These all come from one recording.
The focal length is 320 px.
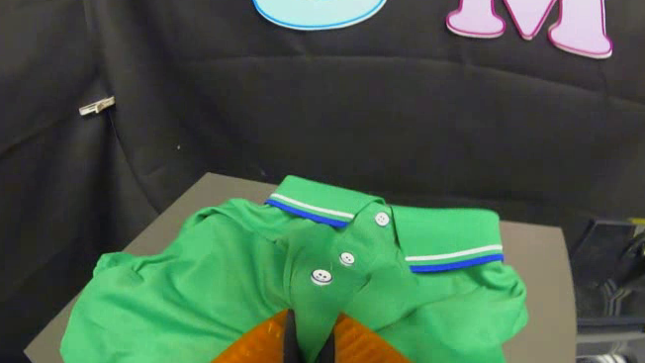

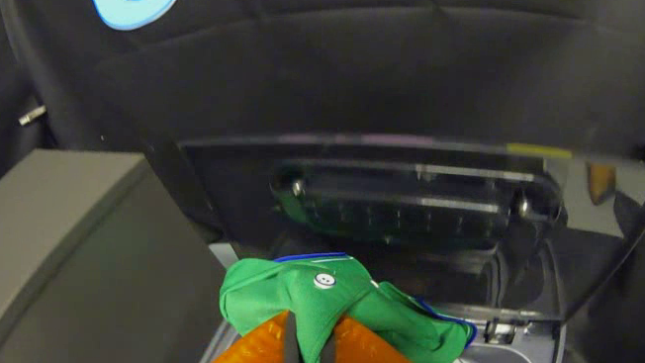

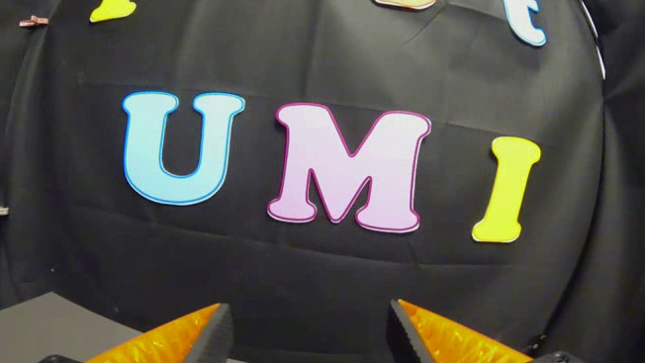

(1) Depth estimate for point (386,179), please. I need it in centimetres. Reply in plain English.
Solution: The distance between the camera and point (386,179) comes out to 56.4 cm.
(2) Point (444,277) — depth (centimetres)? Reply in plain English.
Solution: Point (444,277) lies at roughly 58.3 cm from the camera.
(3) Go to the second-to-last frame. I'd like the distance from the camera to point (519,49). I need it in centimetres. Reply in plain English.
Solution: The z-distance from the camera to point (519,49) is 53.2 cm.
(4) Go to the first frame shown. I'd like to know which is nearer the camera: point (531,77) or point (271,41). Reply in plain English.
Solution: In the comparison between point (531,77) and point (271,41), the closer to the camera is point (531,77).
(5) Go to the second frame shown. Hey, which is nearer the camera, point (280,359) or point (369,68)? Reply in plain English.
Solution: Of point (280,359) and point (369,68), the camera is closer to point (280,359).
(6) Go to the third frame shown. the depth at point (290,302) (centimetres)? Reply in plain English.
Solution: Point (290,302) is at a depth of 58.6 cm.
